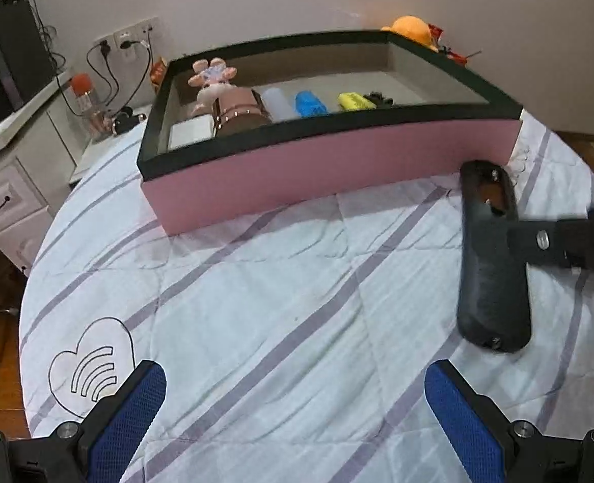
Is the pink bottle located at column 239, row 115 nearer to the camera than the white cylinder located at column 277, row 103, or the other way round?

the pink bottle

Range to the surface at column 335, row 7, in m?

0.920m

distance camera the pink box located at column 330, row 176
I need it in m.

0.196m

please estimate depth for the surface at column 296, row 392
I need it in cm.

12.5cm

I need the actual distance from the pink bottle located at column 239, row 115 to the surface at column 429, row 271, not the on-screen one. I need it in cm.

15.6cm

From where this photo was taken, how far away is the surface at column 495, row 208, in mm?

175mm

